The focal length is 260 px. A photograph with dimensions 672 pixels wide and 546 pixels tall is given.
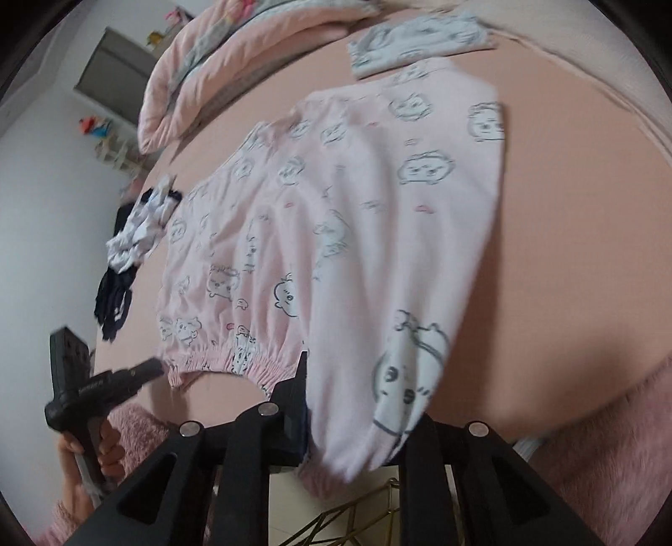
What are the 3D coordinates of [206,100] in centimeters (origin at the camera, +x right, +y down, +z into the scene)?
(-41.7, -61.2, 58.0)

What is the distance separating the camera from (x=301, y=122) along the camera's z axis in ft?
0.94

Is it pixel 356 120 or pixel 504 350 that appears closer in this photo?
pixel 504 350

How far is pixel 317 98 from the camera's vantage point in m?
0.29

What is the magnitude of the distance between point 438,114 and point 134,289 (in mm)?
683

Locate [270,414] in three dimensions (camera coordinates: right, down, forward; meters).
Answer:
(-0.023, 0.042, 0.082)

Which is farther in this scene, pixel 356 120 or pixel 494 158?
pixel 356 120

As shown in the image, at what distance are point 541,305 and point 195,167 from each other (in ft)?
2.26

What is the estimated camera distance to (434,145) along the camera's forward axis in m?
0.16

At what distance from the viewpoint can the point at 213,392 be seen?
22.5 cm

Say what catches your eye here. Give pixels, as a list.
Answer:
- trousers (336, 210)
- rolled pink quilt (210, 63)
- folded printed garment (420, 42)

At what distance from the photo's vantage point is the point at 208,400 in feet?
0.74

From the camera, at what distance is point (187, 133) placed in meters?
0.77

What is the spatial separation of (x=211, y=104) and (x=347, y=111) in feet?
2.47

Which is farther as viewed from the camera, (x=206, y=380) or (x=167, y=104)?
(x=167, y=104)

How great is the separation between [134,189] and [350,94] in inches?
93.06

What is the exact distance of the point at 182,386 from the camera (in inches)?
9.98

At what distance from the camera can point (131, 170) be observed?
1.69m
